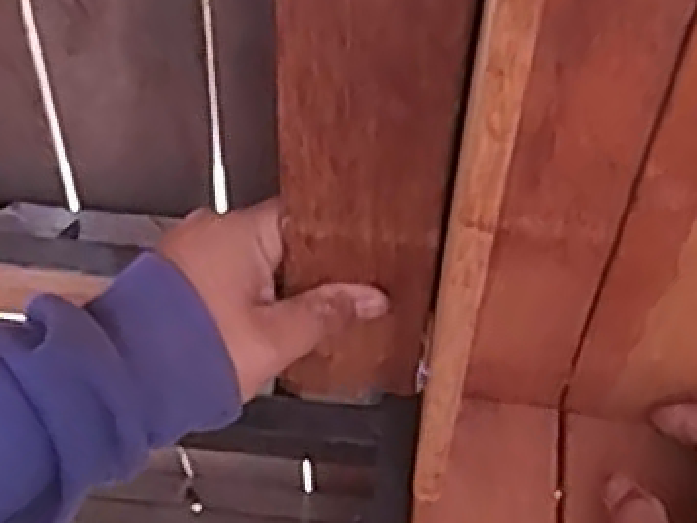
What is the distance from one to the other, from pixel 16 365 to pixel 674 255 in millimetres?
257

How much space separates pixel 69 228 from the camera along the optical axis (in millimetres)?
542

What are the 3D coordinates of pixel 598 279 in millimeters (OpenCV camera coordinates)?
(102, 7, 451)

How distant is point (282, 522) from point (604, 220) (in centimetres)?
38.1

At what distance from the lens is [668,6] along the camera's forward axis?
338 mm

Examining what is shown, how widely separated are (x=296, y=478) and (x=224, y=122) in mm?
303

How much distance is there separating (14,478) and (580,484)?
0.255 metres

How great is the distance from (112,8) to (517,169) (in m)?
0.183

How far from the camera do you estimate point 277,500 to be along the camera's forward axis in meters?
0.721

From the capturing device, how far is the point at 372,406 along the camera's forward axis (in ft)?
1.781

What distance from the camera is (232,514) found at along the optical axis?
724mm

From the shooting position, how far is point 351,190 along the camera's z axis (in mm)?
423

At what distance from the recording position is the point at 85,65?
1.565 ft

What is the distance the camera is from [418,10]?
349 mm

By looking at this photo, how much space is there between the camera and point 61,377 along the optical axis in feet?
1.347

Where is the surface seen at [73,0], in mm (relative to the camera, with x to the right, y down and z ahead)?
(-115, -109, 451)

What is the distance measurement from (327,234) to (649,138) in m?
0.131

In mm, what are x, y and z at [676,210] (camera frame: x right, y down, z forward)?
(123, -19, 414)
